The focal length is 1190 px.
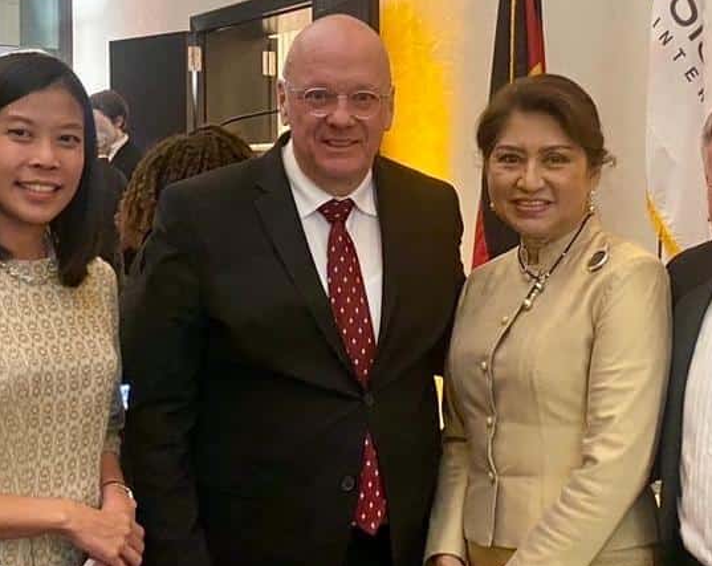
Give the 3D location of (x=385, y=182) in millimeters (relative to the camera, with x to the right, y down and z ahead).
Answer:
(51, -172, 2026)

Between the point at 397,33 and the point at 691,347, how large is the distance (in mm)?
4491

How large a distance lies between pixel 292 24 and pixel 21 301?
6196mm

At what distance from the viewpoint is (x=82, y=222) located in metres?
1.81

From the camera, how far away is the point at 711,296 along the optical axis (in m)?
1.75

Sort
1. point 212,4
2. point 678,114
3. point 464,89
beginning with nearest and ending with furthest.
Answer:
point 678,114 → point 464,89 → point 212,4

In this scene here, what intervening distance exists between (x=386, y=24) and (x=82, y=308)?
4563mm

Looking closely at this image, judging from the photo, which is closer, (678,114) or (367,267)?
(367,267)

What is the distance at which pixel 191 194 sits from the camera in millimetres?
1925

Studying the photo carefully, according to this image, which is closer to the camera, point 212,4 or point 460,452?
point 460,452

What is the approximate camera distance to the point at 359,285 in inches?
76.2

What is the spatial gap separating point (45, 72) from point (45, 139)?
10 cm

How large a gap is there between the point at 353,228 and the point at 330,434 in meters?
0.35

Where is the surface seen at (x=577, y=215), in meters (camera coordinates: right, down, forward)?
(0.35, -0.11, 1.88)

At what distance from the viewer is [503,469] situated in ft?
6.08

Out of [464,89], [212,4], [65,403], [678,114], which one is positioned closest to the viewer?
[65,403]

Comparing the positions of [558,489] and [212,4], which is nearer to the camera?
[558,489]

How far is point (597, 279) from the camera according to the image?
1.82m

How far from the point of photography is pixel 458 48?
5.53 m

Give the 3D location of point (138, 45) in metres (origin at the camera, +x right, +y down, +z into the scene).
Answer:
(-1.53, -1.68, 8.54)

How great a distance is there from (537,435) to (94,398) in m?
0.67

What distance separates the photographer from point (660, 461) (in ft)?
5.88

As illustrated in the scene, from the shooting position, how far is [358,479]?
1.88 m
